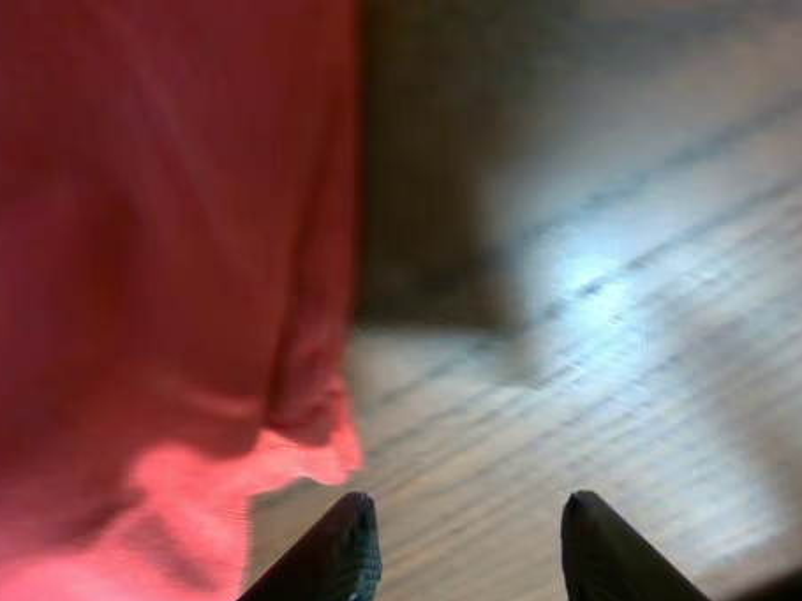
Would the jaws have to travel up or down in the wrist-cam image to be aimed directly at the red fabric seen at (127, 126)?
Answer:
up
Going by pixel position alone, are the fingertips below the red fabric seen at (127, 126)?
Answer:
yes
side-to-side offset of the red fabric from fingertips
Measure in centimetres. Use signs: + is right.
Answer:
-4.1
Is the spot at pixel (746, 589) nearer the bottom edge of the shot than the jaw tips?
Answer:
yes
